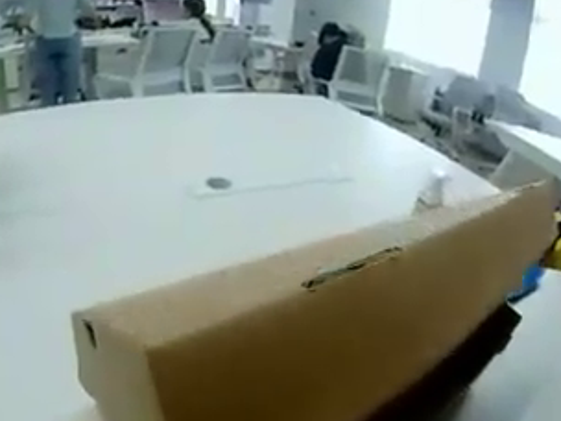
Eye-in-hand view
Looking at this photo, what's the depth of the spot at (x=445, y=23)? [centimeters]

Looks like 472.4 centimeters.

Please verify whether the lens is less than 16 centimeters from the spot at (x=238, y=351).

yes

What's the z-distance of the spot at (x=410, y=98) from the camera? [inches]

164.2 inches from the camera.

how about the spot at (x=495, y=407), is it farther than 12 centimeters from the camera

yes

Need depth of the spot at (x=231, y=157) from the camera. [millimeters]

About 670 millimeters from the camera.

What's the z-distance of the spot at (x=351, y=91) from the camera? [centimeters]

326.7 centimeters or so.

